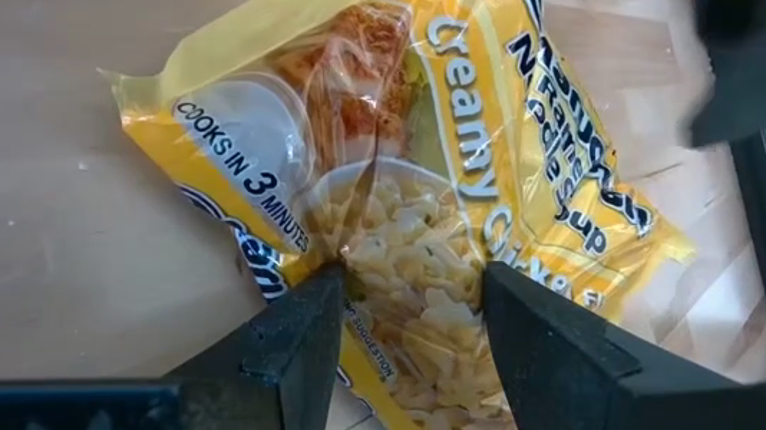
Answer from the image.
* **jaw alignment to the yellow Maruchan packet at column 465, row 185 (millimetres; count right and up as positive):** [10, 25]
* **measured depth of the yellow Maruchan packet at column 465, row 185 (millimetres):** 99
